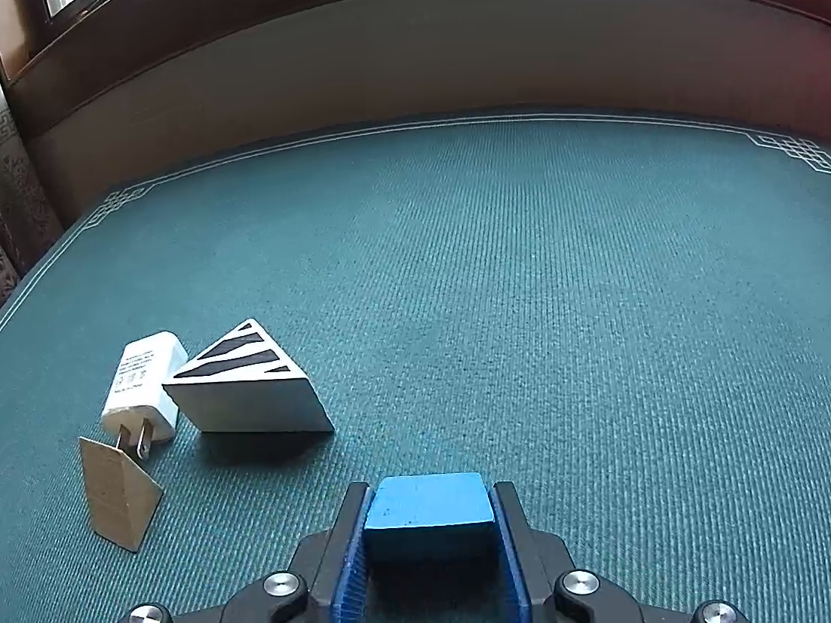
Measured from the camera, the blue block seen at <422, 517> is 105 mm away.
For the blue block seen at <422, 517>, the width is 30 mm.
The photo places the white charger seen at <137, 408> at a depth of 148 mm.
